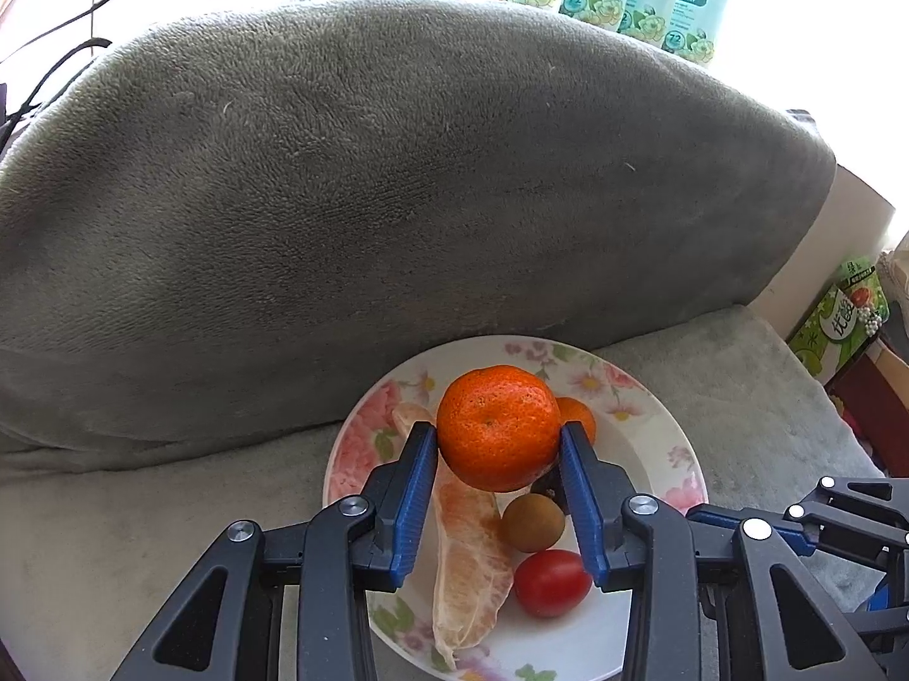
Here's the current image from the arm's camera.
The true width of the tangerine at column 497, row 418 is 3.7 cm.
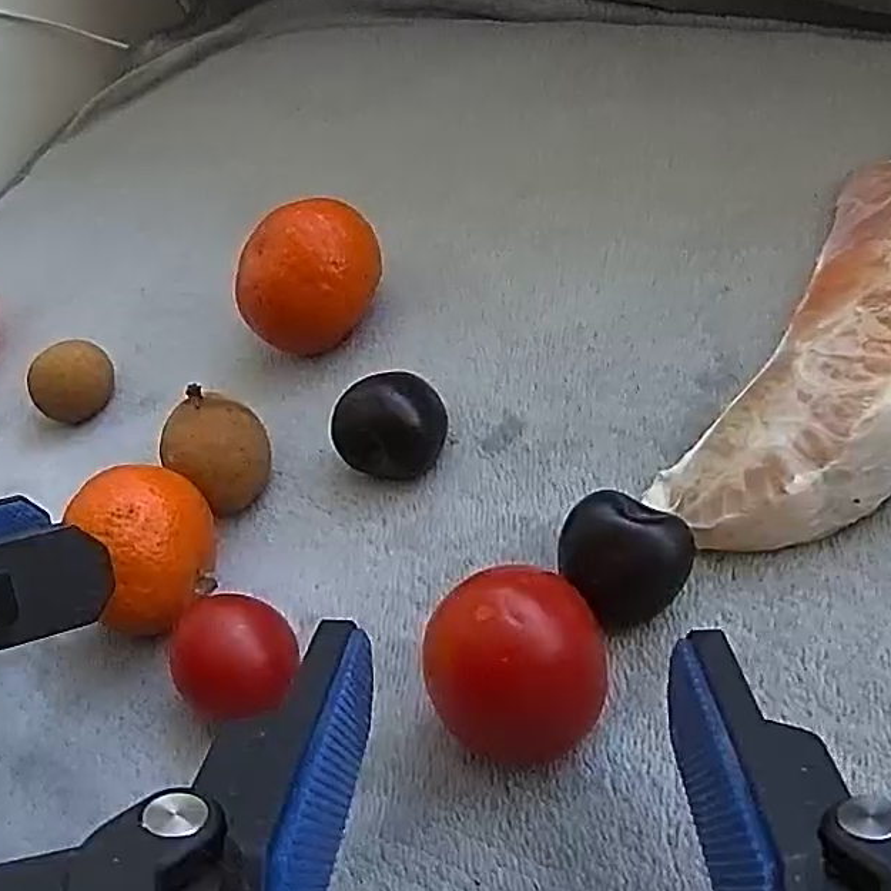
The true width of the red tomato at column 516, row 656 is 2.8 cm.
